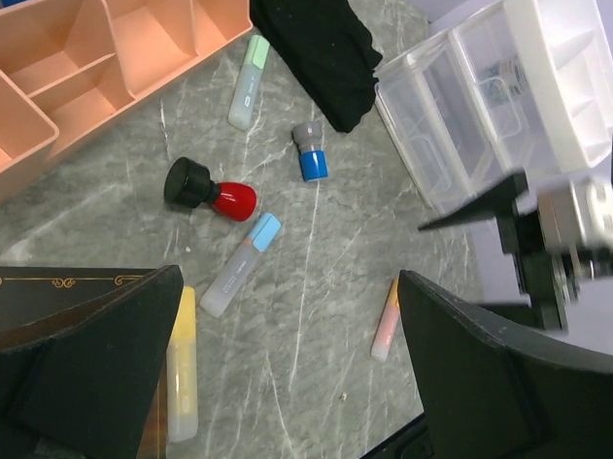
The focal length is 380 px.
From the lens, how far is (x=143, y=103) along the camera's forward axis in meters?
0.309

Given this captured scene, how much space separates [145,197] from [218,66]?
167 mm

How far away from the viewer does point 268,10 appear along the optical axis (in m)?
0.419

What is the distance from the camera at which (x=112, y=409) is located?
97mm

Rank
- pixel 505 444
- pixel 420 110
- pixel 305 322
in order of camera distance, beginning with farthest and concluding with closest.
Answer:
pixel 420 110, pixel 305 322, pixel 505 444

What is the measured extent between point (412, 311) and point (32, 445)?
107mm

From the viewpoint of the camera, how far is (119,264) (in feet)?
0.963

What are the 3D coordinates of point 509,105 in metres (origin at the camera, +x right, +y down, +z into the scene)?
(0.262, -0.161, 0.490)

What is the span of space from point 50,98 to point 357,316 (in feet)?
1.236

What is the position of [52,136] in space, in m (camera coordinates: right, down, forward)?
(-0.134, -0.049, 0.198)

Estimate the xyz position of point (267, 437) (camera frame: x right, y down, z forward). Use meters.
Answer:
(-0.036, 0.195, 0.353)

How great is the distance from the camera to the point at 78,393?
8.2 centimetres

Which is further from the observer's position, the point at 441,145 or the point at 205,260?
the point at 441,145

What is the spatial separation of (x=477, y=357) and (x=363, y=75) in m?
0.505

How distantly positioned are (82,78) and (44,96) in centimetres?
3.1

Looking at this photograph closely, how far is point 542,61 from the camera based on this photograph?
1.438ft

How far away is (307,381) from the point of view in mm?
398

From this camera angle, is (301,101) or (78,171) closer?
(78,171)

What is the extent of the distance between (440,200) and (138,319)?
596 mm

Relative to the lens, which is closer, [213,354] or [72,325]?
[72,325]

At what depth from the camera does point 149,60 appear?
1.031 feet

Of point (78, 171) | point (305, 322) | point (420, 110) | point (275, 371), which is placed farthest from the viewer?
point (420, 110)

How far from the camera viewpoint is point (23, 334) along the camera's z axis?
0.263ft
